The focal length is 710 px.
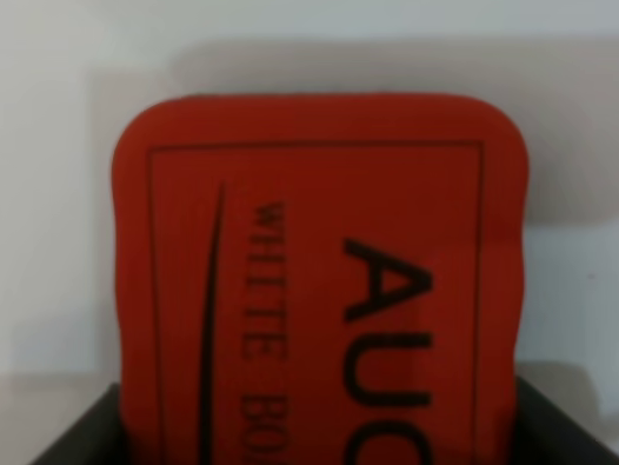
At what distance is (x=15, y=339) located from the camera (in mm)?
124

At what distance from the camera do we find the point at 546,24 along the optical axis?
0.114 m

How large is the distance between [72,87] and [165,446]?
0.059 metres

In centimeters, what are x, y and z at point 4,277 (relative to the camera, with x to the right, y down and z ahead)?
(-5.3, 0.8, 12.2)

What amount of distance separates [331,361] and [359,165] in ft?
0.087

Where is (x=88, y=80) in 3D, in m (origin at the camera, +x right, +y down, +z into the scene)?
(-0.036, -0.025, 0.115)

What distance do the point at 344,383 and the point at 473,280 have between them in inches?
0.86

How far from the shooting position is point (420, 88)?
0.382ft

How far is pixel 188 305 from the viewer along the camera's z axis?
0.308 ft

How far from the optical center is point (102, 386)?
0.412ft

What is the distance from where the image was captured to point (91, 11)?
0.372ft

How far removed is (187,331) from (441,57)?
0.060 metres

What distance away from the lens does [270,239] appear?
9.3 cm

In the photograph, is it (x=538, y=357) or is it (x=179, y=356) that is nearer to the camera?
(x=179, y=356)

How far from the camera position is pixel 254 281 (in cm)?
9.3

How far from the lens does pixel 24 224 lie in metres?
0.120

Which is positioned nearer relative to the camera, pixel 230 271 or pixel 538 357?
pixel 230 271

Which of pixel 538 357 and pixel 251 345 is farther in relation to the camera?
pixel 538 357

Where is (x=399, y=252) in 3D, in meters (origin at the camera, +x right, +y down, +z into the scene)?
(0.012, 0.003, 0.093)

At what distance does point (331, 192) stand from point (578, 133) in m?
0.049

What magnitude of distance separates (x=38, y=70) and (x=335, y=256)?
0.060m
